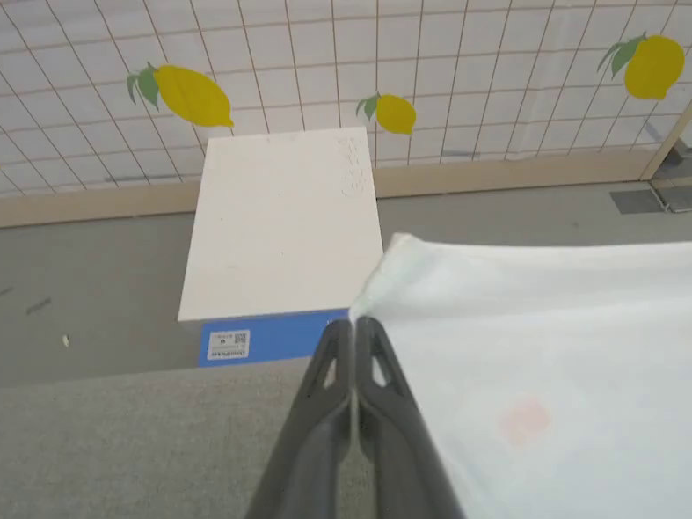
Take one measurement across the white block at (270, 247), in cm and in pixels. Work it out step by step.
Actual span ≈ 22.5 cm
Edges: (188, 254), (380, 239)
Span in the image = √((380 − 188)² + (254 − 239)²) = 193 px
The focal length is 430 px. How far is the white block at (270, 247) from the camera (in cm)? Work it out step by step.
Depth = focal length × actual span ÷ span in the image = 430 × 22.5 ÷ 193 = 50.1 cm
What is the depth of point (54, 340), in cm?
63.5
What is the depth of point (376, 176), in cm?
68.8
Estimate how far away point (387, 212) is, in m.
0.722
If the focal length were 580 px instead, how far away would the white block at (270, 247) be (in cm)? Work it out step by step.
Depth = focal length × actual span ÷ span in the image = 580 × 22.5 ÷ 193 = 67.6 cm
